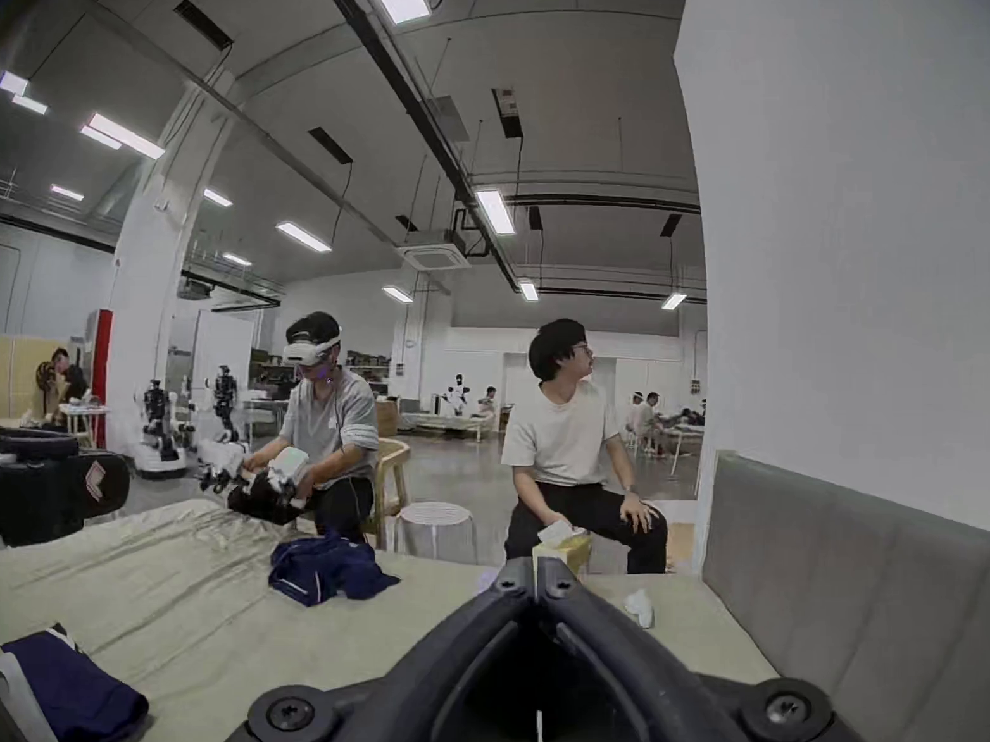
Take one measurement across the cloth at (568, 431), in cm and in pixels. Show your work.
Real size ≈ 41.4 cm
Edge pixels: (509, 421), (608, 438)
Size in pixels = √((608 − 509)² + (438 − 421)²) = 100 px
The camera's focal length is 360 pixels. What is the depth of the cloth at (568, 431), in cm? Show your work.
Depth = focal length × real size ÷ size in pixels = 360 × 41.4 ÷ 100 = 149.0 cm
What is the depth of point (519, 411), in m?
1.449
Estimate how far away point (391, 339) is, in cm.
981.3
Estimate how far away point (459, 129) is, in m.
4.709
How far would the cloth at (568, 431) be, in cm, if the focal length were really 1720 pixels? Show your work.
Depth = focal length × real size ÷ size in pixels = 1720 × 41.4 ÷ 100 = 712.1 cm
